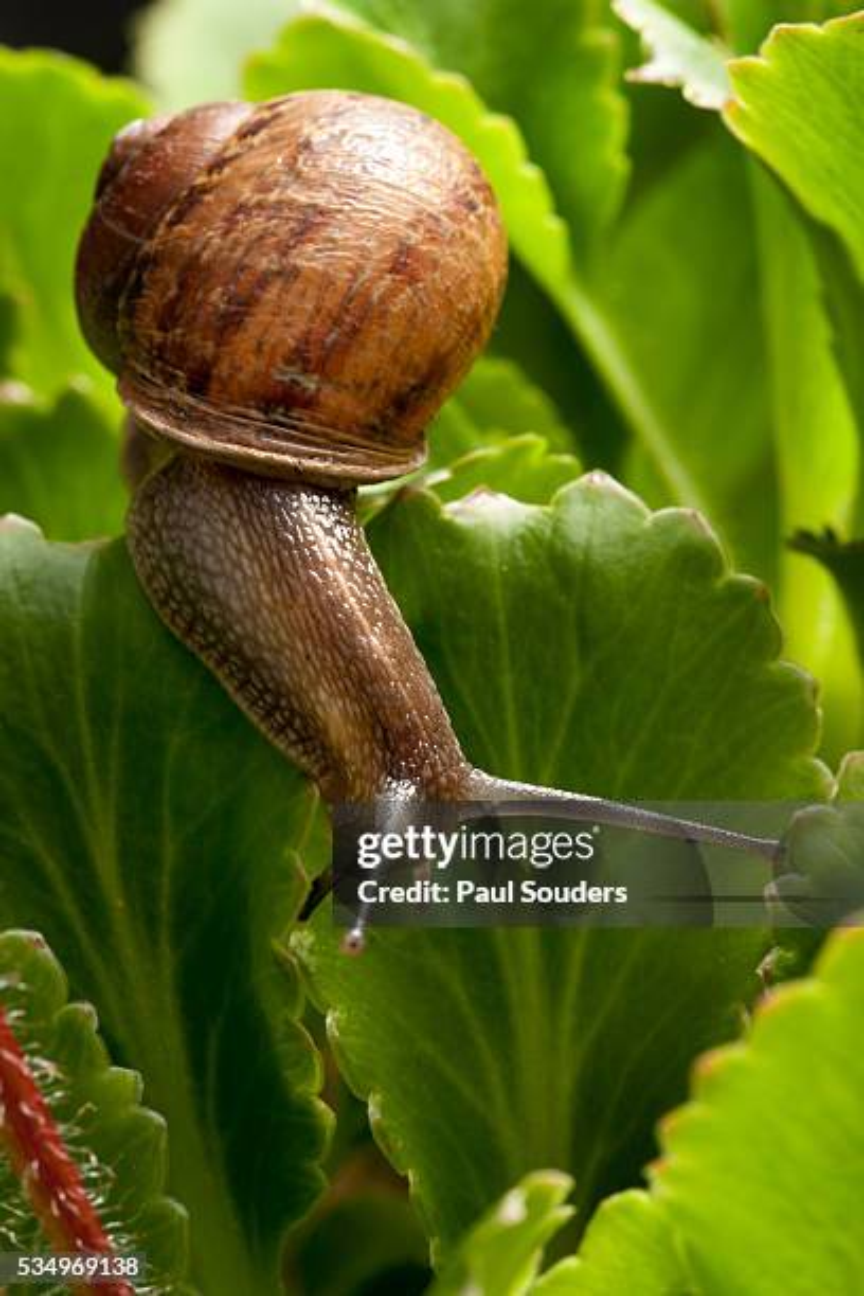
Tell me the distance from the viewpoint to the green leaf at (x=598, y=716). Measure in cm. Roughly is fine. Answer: ~16 centimetres
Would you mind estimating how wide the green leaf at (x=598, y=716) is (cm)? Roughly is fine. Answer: ~3 centimetres
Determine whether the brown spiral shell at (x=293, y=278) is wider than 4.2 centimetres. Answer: No
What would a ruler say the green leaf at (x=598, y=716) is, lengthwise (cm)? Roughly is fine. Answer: ~5 centimetres
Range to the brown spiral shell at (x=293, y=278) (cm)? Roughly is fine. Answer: ~17 centimetres
